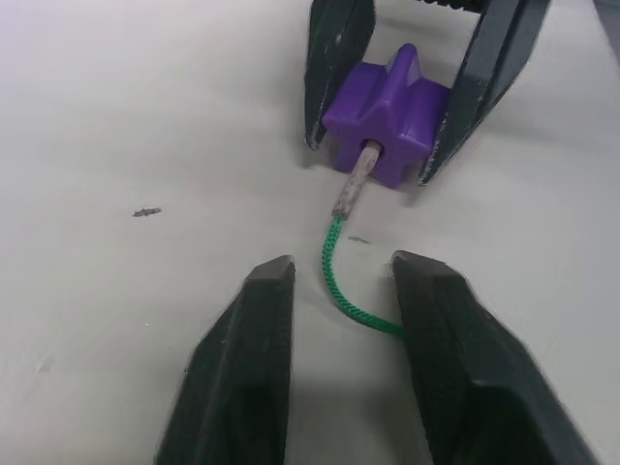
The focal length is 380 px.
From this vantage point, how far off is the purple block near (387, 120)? Maybe 9.9 cm.
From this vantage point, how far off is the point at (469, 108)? Maybe 9.6 cm.
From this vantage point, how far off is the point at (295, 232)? Maybe 10.8 cm.
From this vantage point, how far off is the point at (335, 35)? Maybe 10.6 cm.
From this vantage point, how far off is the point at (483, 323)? Maybe 6.7 cm.
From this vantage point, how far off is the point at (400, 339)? Maybe 9.4 cm.
